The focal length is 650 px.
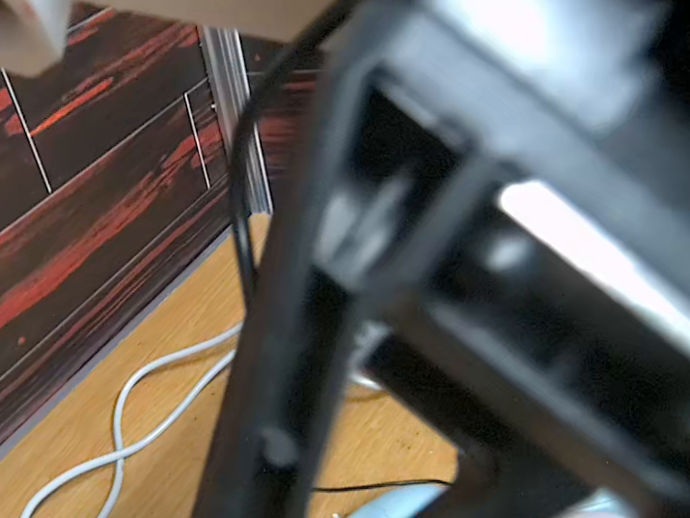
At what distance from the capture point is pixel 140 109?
68.1 centimetres

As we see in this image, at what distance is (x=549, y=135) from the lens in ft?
0.197

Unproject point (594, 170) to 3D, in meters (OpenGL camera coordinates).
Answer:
(0.019, 0.006, -0.061)

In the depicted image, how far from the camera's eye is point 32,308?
0.569 metres

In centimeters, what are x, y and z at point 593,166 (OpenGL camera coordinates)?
(1.9, 0.6, -6.1)

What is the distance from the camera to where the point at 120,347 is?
24.34 inches

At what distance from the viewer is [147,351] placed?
1.997 feet

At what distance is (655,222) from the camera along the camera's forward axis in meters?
0.061

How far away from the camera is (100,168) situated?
2.091ft

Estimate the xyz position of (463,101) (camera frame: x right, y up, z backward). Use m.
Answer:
(0.009, 0.011, -0.059)

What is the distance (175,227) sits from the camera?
0.749 m

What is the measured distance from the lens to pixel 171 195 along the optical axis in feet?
2.416
